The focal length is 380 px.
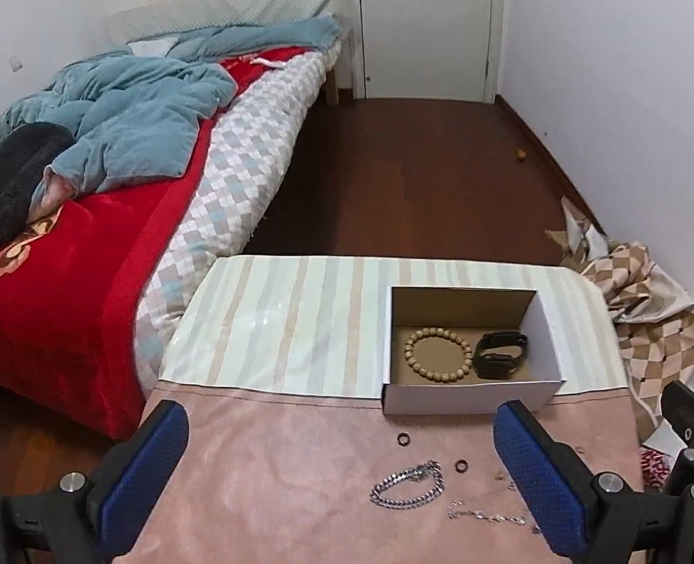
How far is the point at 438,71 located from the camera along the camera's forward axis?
205.5cm

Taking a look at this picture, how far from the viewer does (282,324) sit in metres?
0.459

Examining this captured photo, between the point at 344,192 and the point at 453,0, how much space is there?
1491mm

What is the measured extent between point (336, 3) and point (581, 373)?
2.138m

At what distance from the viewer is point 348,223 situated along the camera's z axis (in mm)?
1315

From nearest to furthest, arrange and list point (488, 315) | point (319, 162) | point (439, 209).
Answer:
point (488, 315) → point (439, 209) → point (319, 162)

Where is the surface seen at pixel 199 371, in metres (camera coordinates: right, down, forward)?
(-0.178, 0.107, 0.416)

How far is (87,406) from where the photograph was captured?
20.03 inches

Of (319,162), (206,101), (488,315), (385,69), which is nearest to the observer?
(488,315)

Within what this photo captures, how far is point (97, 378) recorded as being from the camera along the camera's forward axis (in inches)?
18.08

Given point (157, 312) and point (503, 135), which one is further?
point (503, 135)

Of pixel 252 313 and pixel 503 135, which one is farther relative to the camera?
pixel 503 135

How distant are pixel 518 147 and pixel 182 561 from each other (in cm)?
204.1

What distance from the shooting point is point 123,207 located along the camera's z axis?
1.906 feet

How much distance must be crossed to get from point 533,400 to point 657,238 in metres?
0.908

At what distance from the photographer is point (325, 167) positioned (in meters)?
1.601

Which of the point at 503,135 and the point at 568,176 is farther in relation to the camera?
the point at 503,135

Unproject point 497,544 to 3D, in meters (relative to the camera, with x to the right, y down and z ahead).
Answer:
(0.143, 0.246, 0.267)

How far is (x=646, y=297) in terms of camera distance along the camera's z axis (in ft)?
2.159

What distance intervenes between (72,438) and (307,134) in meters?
1.721

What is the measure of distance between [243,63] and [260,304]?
4.092 feet

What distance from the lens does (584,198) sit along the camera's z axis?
125.9cm

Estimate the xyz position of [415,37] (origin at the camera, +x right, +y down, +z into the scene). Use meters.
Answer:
(0.422, -1.493, 1.899)
